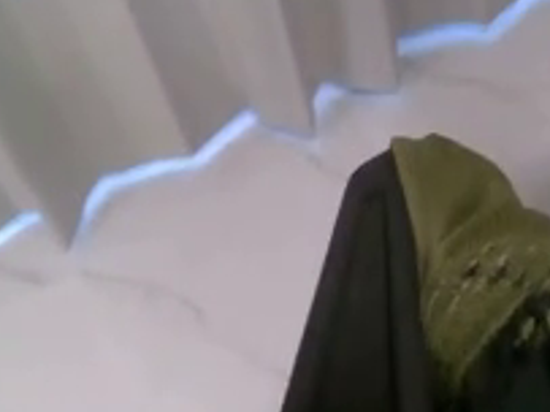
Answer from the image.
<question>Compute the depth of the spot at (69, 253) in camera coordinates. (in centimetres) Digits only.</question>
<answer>140</answer>
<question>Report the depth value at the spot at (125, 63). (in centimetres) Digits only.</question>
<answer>132</answer>
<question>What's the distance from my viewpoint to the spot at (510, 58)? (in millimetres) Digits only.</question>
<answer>1500</answer>
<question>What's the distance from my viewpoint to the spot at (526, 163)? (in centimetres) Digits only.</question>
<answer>133</answer>
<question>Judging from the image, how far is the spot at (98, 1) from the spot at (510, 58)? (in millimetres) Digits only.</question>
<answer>708</answer>
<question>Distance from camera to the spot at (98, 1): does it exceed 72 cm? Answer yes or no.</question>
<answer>Yes</answer>
